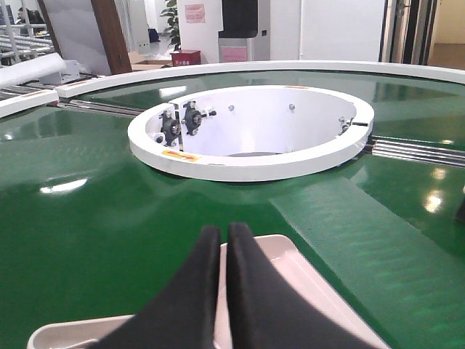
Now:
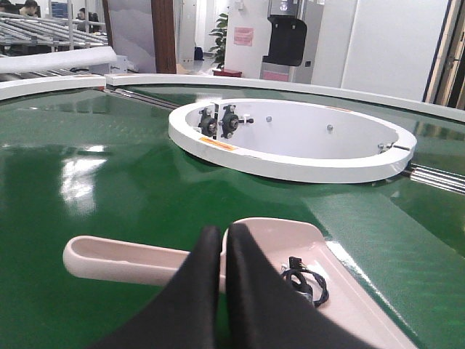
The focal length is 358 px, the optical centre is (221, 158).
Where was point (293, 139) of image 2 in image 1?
[258, 124]
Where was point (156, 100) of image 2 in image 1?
[114, 107]
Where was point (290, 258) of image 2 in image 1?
hidden
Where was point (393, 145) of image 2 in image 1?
[352, 122]
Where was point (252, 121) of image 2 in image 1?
[215, 113]
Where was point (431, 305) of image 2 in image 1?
[400, 297]
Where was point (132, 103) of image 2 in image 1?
[89, 116]
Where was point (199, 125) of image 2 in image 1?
[161, 130]
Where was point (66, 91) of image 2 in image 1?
[17, 114]
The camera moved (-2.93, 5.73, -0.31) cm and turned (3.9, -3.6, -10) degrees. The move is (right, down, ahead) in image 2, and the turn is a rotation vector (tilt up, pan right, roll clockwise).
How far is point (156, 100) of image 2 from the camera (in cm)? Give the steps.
Same point in image 1: (114, 107)
Lens distortion: small
Without the rotation = (114, 107) rotated by (-3.9, 3.6, 10) degrees = (147, 117)
Shift in y = 117 − 100 = 17 px
Pixels from centre = 117 − 158 = -41 px
Depth = (focal length × move down − pixels from centre × move ahead) ÷ shift = (358 × 5.73 − (-41) × (-0.31)) ÷ 17 = (2051.34 − 12.71) ÷ 17 = 2038.63 ÷ 17 = 119.9 cm
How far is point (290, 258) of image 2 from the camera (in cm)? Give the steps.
Same point in image 1: hidden, so can't triangulate
Depth ≈ 39.5 cm
